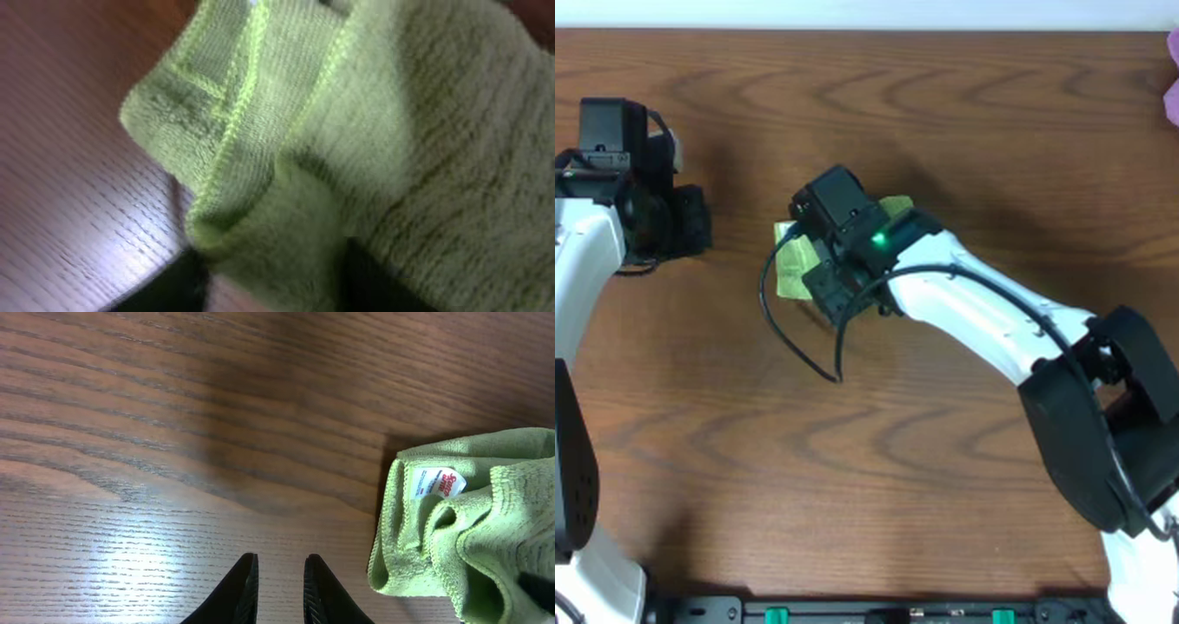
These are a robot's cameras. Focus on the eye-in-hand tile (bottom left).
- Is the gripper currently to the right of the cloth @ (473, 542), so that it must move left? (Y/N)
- N
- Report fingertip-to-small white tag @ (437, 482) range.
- My estimate: 122 mm.
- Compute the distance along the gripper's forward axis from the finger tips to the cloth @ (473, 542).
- About 66 mm.
